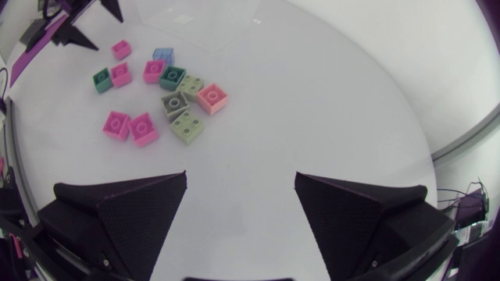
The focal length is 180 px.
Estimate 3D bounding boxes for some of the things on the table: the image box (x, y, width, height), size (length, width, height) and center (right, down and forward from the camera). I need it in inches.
pink toy block: [128, 112, 31, 35]; [1.5, 1.2, 0.9]; [-5.3, -0.4, 7.7] in
pink toy block: [102, 111, 28, 30]; [1.5, 1.4, 0.9]; [-6.8, -0.6, 7.4] in
light green toy block: [170, 111, 34, 34]; [1.4, 1.3, 0.7]; [-3.1, -0.6, 8.5] in
light green toy block: [161, 91, 29, 30]; [1.5, 1.3, 0.8]; [-3.9, -1.8, 8.7] in
light green toy block: [177, 75, 27, 26]; [1.3, 1.2, 0.9]; [-3.3, -2.9, 9.4] in
pink toy block: [143, 60, 23, 23]; [1.4, 1.2, 0.8]; [-5.9, -4.1, 9.3] in
pink toy block: [197, 84, 31, 31]; [1.4, 1.3, 0.9]; [-2.1, -2.2, 9.4] in

